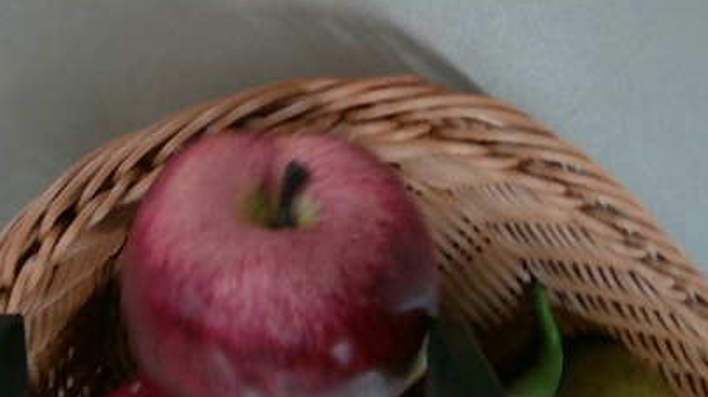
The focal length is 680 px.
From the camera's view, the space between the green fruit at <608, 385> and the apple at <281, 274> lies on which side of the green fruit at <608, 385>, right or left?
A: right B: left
B
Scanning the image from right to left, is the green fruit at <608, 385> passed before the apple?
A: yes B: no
A
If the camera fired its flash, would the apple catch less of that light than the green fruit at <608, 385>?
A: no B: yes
A
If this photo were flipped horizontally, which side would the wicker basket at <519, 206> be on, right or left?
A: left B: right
A
